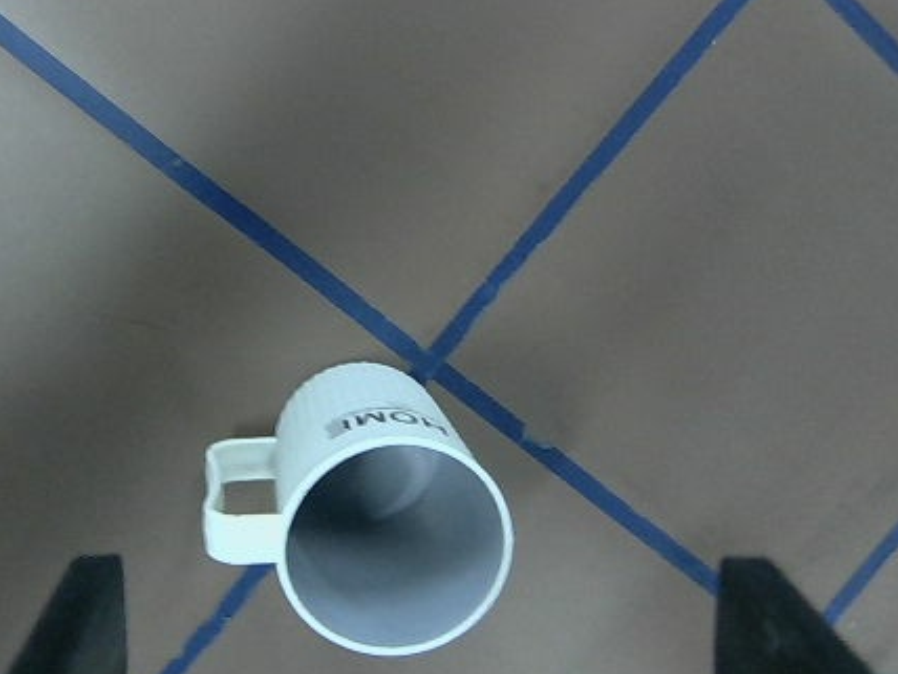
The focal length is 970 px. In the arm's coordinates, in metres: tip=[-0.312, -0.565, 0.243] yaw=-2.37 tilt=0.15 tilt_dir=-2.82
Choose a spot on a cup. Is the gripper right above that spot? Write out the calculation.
Cup: pixel (385, 538)
Going straight down, the gripper lands at: (288, 260)
Error right in the picture ≈ 0.036 m
Error up in the picture ≈ -0.117 m
Picture right, in the arm's axes = (cos(yaw), sin(yaw)) = (cos(-2.37), sin(-2.37)) = (-0.717, -0.697)
Picture up, in the arm's axes = (-sin(yaw), cos(yaw)) = (0.697, -0.717)
Move = error right × picture right + error up × picture up = 0.036 × (-0.717, -0.697) + (-0.117) × (0.697, -0.717) = (-0.107, 0.059) m
Target = tip + move = (-0.312, -0.565) + (-0.107, 0.059) = (-0.419, -0.506) m
Distance to move = √((-0.107)² + 0.059²) = 0.122 m
Lined up (within 0.02 m)? 0.122 ≥ 0.02, so no
